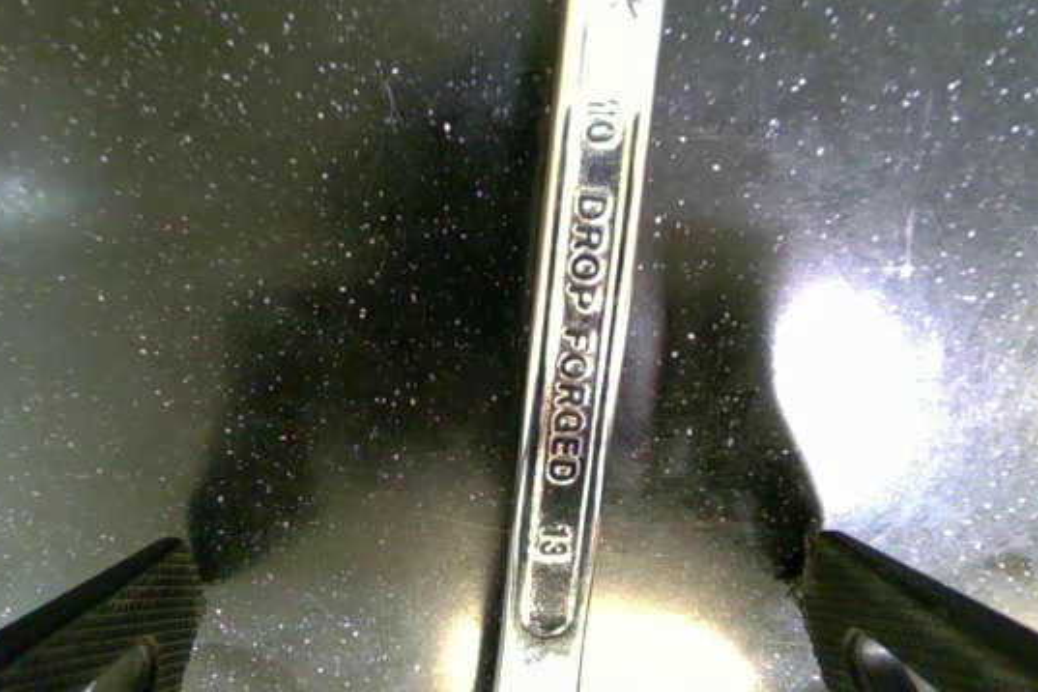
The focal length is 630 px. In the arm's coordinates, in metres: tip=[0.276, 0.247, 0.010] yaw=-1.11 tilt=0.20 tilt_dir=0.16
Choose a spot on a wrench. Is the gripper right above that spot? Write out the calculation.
Wrench: pixel (578, 327)
Going straight down, the gripper lands at: (487, 574)
Offset right in the picture ≈ 0.012 m
Offset up in the picture ≈ 0.040 m
Picture right, in the arm's axes = (cos(yaw), sin(yaw)) = (cos(-1.11), sin(-1.11)) = (0.445, -0.896)
Picture up, in the arm's axes = (-sin(yaw), cos(yaw)) = (0.896, 0.445)
Move = offset right × picture right + offset up × picture up = 0.012 × (0.445, -0.896) + 0.040 × (0.896, 0.445) = (0.041, 0.007) m
New position = tip + move = (0.276, 0.247) + (0.041, 0.007) = (0.317, 0.254) m
Distance to move = √(0.041² + 0.007²) = 0.042 m
Lined up (within 0.02 m)? 0.042 ≥ 0.02, so no
